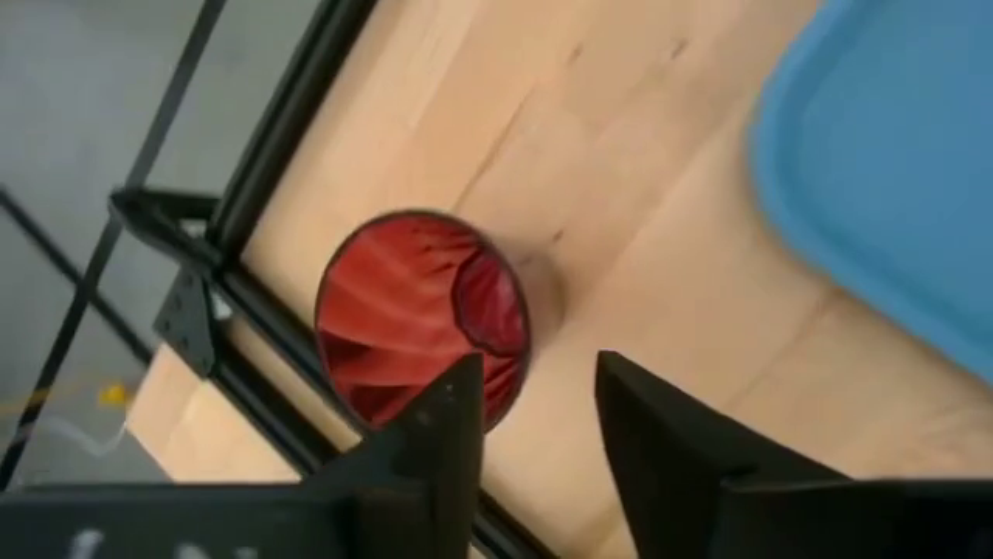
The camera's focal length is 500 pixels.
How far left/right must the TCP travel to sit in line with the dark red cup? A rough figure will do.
Left 3 cm
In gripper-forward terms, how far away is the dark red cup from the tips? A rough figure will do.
18 cm
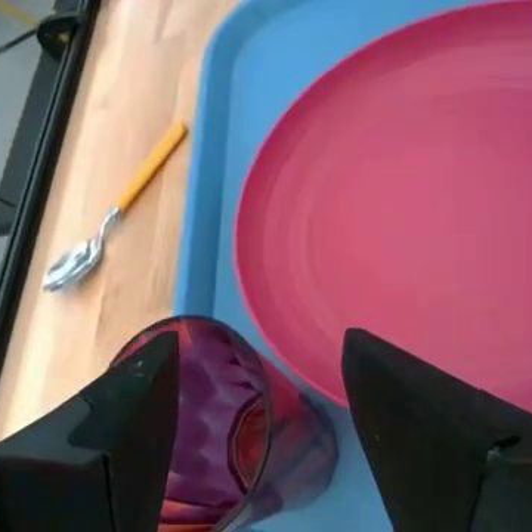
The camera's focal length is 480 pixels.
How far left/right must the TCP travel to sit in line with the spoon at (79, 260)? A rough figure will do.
Left 14 cm
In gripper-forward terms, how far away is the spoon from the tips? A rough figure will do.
31 cm
